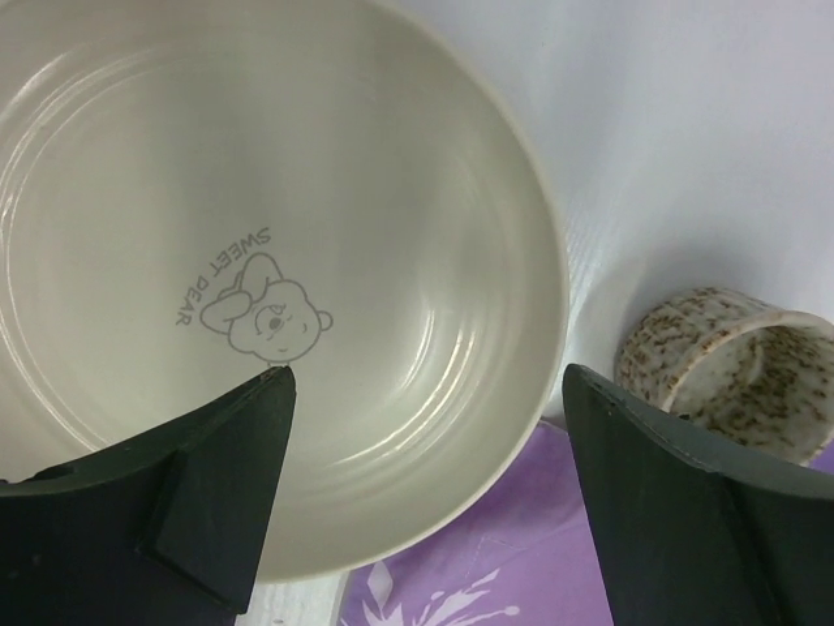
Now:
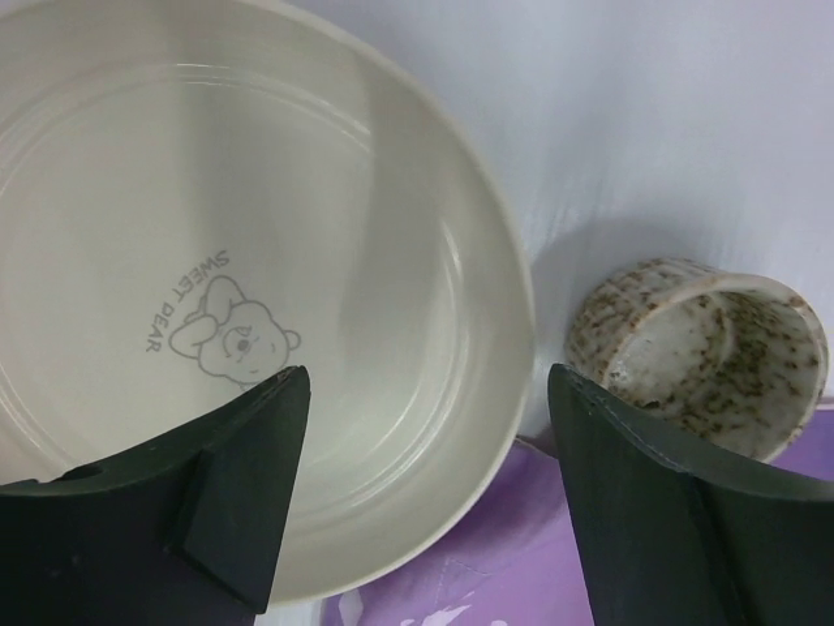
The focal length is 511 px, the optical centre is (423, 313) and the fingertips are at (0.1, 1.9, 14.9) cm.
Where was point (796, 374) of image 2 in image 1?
[824, 402]
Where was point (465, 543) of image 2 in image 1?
[502, 521]
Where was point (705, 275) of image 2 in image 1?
[768, 309]
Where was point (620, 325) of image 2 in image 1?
[689, 346]
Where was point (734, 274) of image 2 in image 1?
[796, 312]
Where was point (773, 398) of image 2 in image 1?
[798, 421]
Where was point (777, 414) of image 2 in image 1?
[801, 435]
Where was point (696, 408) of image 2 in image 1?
[721, 424]
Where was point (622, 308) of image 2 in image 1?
[688, 331]
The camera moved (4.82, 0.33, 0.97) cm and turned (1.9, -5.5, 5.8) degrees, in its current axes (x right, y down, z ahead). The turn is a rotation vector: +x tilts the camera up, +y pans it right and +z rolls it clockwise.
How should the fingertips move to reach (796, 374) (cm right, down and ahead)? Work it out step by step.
Match in image 1: (824, 402)
Lens distortion: small
Without the rotation = (824, 402) rotated by (-1.9, 5.5, -5.8) degrees = (921, 381)
Parallax in x = 921 − 796 = 125 px
Pixels from centre = 921 − 423 = 498 px
Depth = (focal length × move right − pixels from centre × move ahead) ÷ parallax = (511 × 4.82 − 498 × 0.97) ÷ 125 = (2463.02 − 483.06) ÷ 125 = 1979.96 ÷ 125 = 15.8 cm
Right of the camera ≈ 11.7 cm
Down from the camera ≈ 1.9 cm
From the fingertips = (right, down, depth) − fingertips = (11.7, 1.9, 15.8) − (0.1, 1.9, 14.9) = (11.6, 0.0, 0.9) cm
Is that point where the fingertips would close? no
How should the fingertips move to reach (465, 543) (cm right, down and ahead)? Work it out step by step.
Match in image 1: (502, 521)
Lens distortion: small
Without the rotation = (502, 521) rotated by (-1.9, 5.5, -5.8) degrees = (577, 534)
Parallax in x = 577 − 465 = 112 px
Pixels from centre = 577 − 423 = 154 px
Depth = (focal length × move right − pixels from centre × move ahead) ÷ parallax = (511 × 4.82 − 154 × 0.97) ÷ 112 = (2463.02 − 149.38) ÷ 112 = 2313.64 ÷ 112 = 20.7 cm
Right of the camera = (x − centre x) × depth ÷ focal length = (465 − 423) × 20.7 ÷ 511 = 1.7 cm
Down from the camera = (y − centre y) × depth ÷ focal length = (543 − 313) × 20.7 ÷ 511 = 9.3 cm
From the fingertips = (right, down, depth) − fingertips = (1.7, 9.3, 20.7) − (0.1, 1.9, 14.9) = (1.6, 7.4, 5.8) cm
Is that point where the fingertips would close? no
